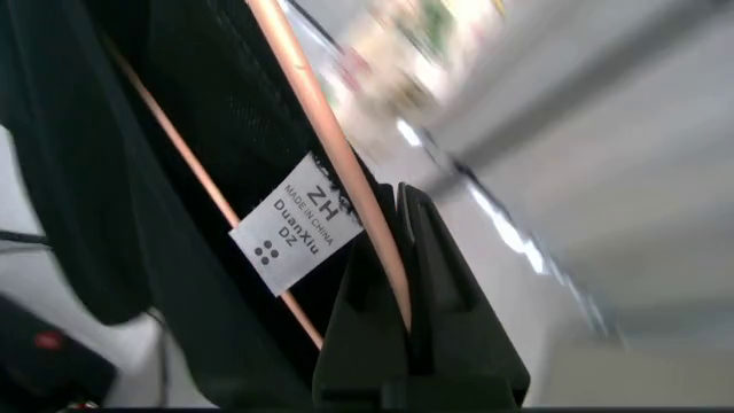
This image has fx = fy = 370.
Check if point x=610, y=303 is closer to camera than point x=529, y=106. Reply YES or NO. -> NO
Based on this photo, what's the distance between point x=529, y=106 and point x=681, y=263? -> roughly 0.85 m
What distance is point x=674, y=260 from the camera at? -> roughly 1.40 m
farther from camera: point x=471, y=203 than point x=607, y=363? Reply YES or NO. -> YES
